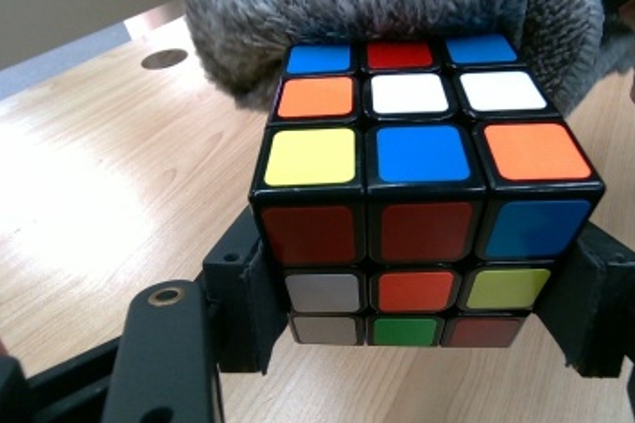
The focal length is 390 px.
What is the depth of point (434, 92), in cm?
8.4
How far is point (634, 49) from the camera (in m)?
0.132
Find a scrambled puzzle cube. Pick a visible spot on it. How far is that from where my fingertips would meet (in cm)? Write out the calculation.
Where the fingertips would meet: at (396, 240), depth ≈ 11.4 cm
Scrambled puzzle cube: at (424, 192), depth ≈ 6.7 cm
Ahead = object depth − fingertip depth = 6.7 − 11.4 = -4.7 cm
Right of the fingertips ≈ 0.1 cm
Down from the fingertips ≈ -1.1 cm
Straight-line distance = √(ahead² + right² + down²) = √((-4.7)² + 0.1² + (-1.1)²) = 4.8 cm
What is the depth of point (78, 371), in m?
0.062
